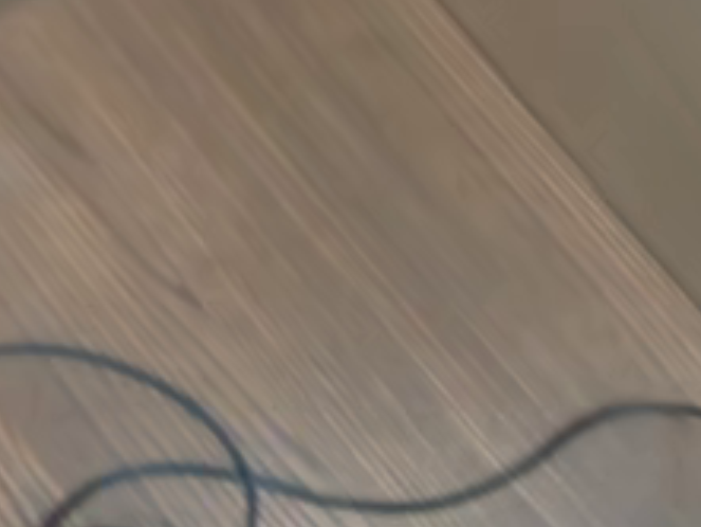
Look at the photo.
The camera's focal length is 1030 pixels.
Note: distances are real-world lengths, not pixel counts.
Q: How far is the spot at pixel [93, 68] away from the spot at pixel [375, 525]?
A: 30.6cm
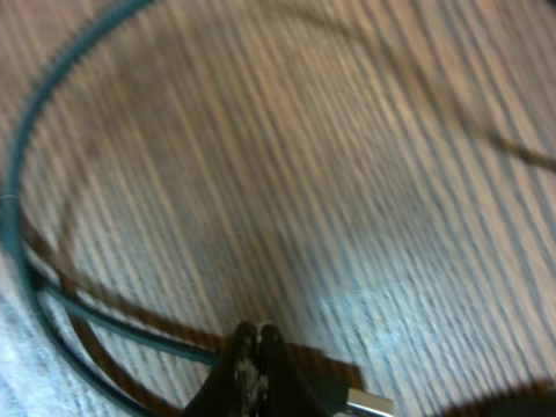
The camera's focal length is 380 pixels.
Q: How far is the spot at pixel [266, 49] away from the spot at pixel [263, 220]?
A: 5.2cm
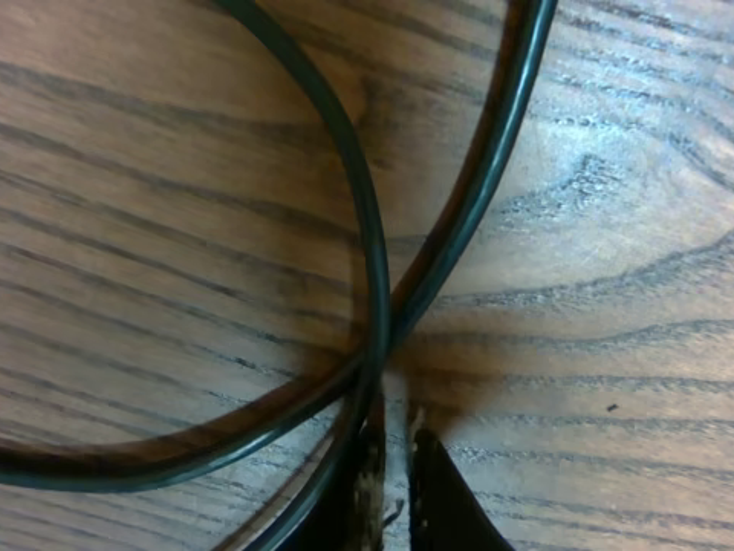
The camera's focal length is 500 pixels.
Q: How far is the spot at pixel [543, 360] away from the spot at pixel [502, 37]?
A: 5.5cm
